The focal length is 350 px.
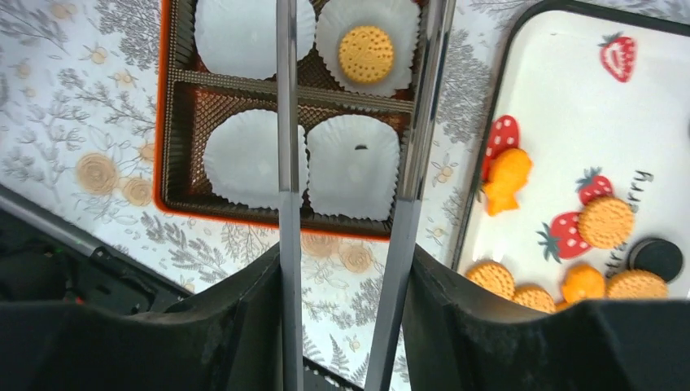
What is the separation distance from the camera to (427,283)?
3.58 inches

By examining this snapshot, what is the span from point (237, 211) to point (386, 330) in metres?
0.210

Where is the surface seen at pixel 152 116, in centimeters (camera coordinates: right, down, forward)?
(-17.8, -7.6, 31.8)

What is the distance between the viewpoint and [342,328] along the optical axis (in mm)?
352

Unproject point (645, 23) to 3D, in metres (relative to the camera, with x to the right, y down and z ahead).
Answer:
(0.258, -0.153, 0.302)

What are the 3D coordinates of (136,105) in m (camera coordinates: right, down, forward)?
(-0.192, -0.085, 0.316)

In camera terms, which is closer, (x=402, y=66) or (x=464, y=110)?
(x=402, y=66)

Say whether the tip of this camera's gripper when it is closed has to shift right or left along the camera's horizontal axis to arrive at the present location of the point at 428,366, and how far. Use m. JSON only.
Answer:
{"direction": "right", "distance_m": 0.021}

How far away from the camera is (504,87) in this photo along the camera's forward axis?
31.4cm

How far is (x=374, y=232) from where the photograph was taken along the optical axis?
28.9cm

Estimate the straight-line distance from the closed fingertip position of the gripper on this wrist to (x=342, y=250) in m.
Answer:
0.192

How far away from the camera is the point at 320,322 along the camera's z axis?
1.150 ft

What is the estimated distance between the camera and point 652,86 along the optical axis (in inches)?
12.44

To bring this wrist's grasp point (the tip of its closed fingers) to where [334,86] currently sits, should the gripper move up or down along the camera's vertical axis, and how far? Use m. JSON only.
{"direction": "up", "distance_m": 0.116}

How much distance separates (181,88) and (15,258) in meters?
0.211

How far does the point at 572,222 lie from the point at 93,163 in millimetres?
454

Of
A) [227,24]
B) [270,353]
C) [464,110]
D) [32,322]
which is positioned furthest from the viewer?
[464,110]

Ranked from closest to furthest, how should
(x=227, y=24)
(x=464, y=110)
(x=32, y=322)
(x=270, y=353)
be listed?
(x=32, y=322), (x=270, y=353), (x=227, y=24), (x=464, y=110)

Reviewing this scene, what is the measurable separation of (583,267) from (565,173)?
9.2cm

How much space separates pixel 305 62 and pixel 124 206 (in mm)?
216

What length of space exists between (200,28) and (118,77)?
92 mm

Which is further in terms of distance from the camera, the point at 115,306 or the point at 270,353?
the point at 115,306

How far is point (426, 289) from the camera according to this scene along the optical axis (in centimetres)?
8.9

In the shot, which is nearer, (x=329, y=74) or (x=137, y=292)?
(x=329, y=74)

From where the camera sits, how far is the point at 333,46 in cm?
29.8

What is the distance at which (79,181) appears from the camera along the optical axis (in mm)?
326

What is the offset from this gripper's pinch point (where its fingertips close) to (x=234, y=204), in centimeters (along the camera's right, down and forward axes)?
(-9.9, -1.4, 16.0)
